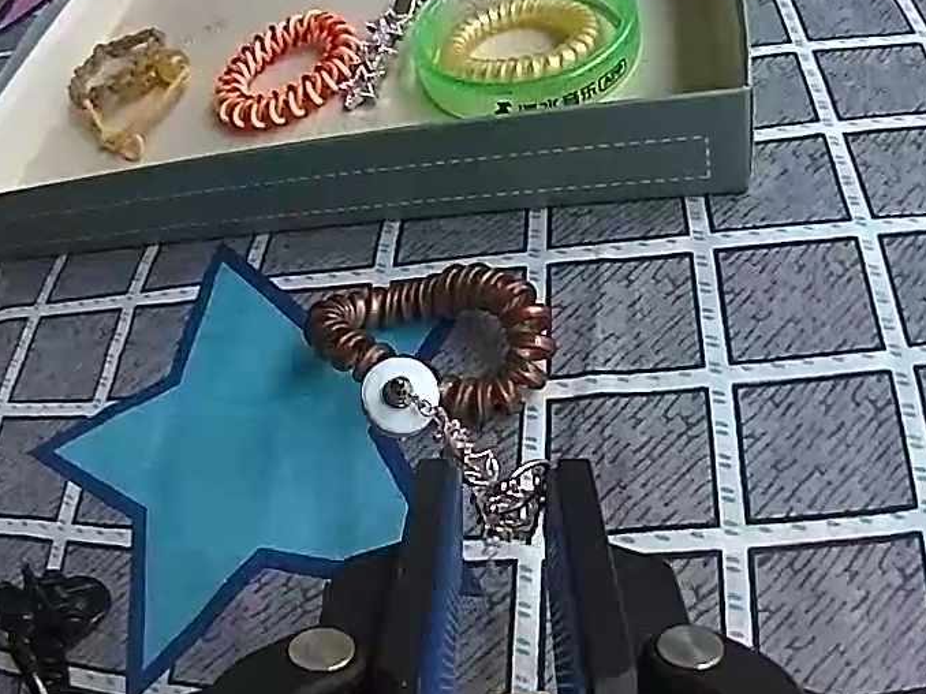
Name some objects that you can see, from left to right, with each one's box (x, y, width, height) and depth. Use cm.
- gold bracelet: [67, 29, 123, 132]; 31.1 cm
- red striped coil bracelet: [213, 10, 149, 123]; 27.4 cm
- brown beaded bracelet: [306, 264, 249, 164]; 19.5 cm

